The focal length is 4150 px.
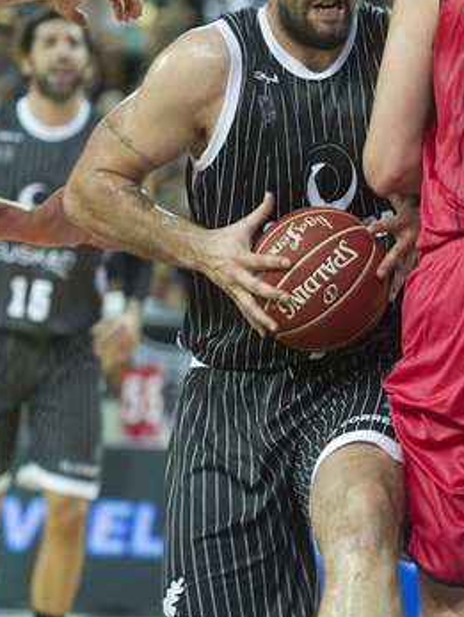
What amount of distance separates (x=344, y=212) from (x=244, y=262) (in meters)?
0.33

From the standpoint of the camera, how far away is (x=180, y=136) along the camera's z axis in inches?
357

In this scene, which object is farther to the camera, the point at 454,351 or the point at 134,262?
the point at 134,262

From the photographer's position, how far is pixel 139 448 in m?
22.8

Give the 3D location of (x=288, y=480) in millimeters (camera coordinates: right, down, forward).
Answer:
(124, 376, 9029)

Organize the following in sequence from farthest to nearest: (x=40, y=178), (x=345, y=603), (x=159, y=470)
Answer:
(x=159, y=470) → (x=40, y=178) → (x=345, y=603)

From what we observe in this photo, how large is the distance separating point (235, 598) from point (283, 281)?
0.83m

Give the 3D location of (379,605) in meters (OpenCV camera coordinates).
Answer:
(0.28, 0.56, 7.84)

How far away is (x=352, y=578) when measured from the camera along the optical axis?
7.86 metres

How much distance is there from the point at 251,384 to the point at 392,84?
112cm

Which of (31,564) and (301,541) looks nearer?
(301,541)

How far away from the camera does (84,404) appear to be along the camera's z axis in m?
15.9

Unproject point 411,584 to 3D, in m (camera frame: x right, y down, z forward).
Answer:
(0.93, 1.42, 21.36)

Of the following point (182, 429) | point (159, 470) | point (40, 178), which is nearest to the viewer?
point (182, 429)

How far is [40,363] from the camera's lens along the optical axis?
51.8 feet

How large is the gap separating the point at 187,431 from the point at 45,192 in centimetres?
678

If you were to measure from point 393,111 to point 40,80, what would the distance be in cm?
798

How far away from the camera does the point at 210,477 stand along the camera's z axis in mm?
9132

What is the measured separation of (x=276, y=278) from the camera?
8562 mm

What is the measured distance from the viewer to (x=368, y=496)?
317 inches

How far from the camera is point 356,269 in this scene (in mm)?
8576

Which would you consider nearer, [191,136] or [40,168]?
[191,136]

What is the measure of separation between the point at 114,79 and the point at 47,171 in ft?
55.4
